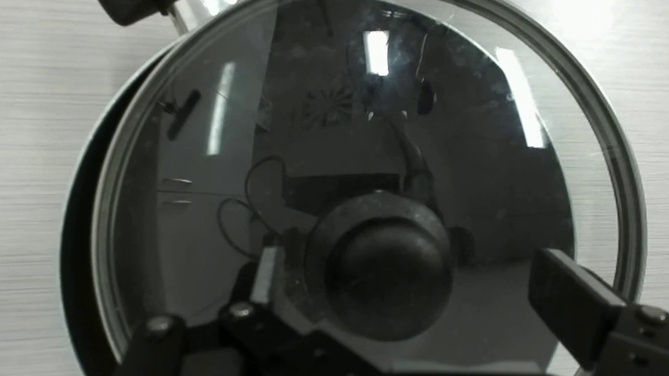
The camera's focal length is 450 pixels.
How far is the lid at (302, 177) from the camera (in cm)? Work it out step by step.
Real span ≈ 23.1 cm
Opposite edges: (102, 175), (638, 183)
Span in the image = sqrt((638 - 102)^2 + (183 - 175)^2) = 536 px
Depth = focal length * real span / span in the image = 450 * 23.1 / 536 = 19.4 cm
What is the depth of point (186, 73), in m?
0.19
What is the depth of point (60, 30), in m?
0.28
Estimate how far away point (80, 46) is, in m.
0.28
